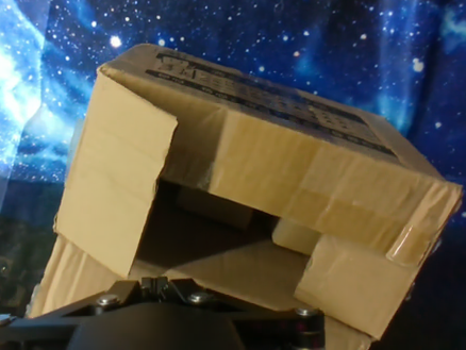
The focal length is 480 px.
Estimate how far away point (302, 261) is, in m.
0.356
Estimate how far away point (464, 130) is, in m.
0.385
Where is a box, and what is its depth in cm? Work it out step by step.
Pixel: (196, 127)
Edge pixels: (77, 142), (428, 250)
Size in pixels = sqrt((428 - 77)^2 + (250 - 142)^2) = 367 px
True size: about 20.5 cm
Depth = focal length * true size / size in pixels = 480 * 20.5 / 367 = 26.8 cm
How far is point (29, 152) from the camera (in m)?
0.430
